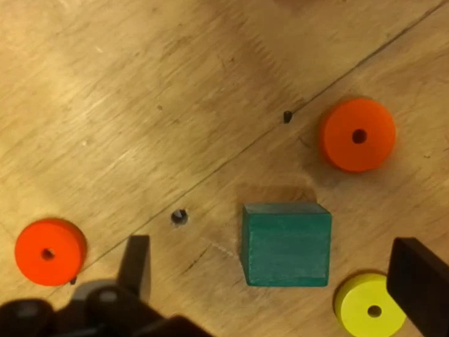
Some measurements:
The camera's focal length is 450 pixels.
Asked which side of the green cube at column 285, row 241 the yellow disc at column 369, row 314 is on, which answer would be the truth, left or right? right
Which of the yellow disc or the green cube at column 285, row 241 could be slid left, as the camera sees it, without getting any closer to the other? the green cube
